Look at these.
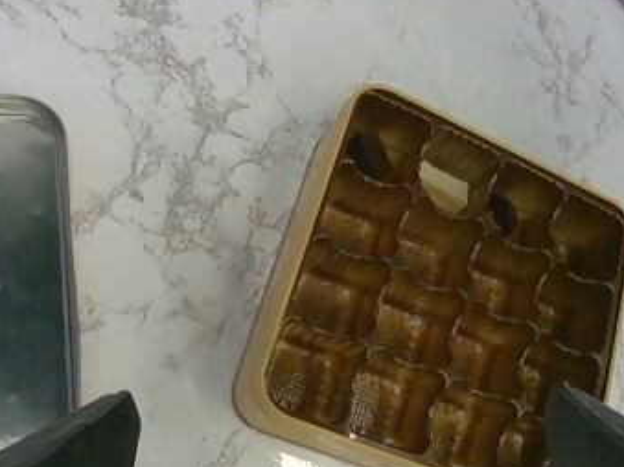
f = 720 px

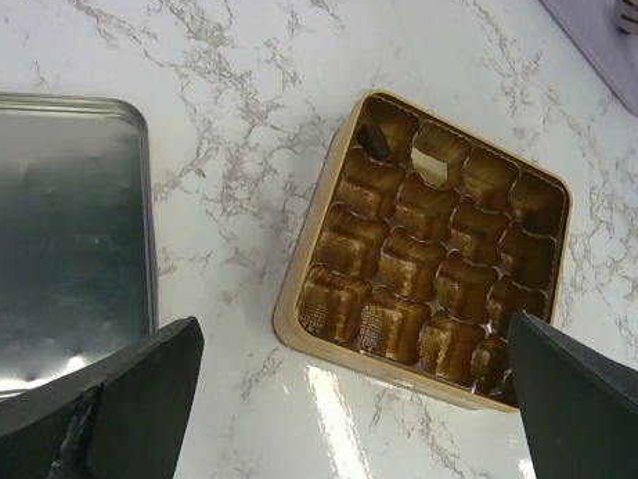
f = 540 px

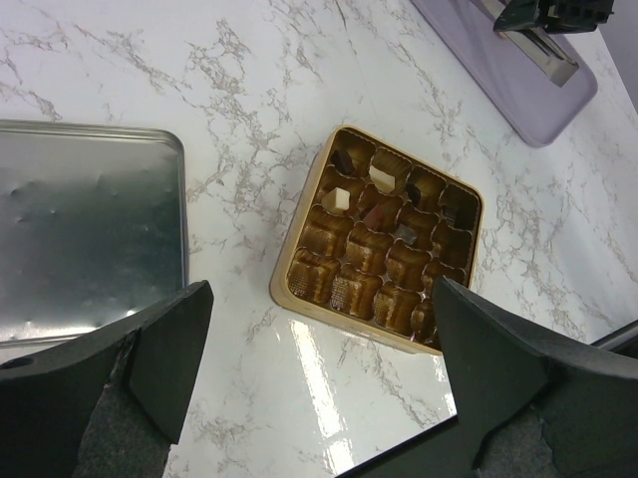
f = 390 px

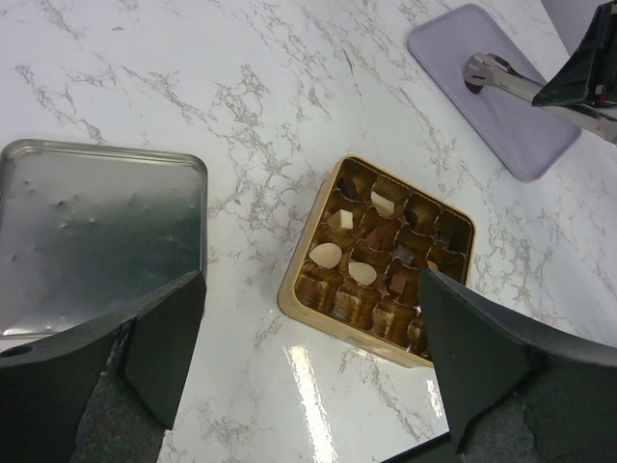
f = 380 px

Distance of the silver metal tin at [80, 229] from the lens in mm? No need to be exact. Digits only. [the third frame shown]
328
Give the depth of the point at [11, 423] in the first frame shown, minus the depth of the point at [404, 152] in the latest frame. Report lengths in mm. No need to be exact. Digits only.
-191
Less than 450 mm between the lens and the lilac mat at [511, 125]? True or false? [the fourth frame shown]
False.
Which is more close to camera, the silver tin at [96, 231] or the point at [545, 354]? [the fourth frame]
point at [545, 354]
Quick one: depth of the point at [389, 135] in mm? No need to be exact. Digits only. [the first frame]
399
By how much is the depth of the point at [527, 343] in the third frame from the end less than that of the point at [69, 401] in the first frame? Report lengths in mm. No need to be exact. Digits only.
207
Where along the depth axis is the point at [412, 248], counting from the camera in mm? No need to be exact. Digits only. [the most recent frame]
430
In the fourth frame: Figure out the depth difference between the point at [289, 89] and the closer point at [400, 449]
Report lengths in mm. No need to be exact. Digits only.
103
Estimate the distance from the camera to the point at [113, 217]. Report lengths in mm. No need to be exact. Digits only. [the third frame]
339
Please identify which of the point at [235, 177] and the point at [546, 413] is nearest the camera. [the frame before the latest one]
point at [546, 413]
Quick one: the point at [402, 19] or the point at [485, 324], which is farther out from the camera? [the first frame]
point at [402, 19]
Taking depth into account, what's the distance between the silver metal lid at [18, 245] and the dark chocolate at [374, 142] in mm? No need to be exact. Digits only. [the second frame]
239
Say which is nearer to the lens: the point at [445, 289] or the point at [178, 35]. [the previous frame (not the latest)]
point at [445, 289]
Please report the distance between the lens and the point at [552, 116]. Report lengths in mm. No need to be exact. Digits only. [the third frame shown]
575
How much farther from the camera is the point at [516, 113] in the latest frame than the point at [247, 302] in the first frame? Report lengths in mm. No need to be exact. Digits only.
240
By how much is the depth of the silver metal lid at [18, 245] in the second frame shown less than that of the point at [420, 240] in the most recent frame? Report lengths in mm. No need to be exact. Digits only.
89
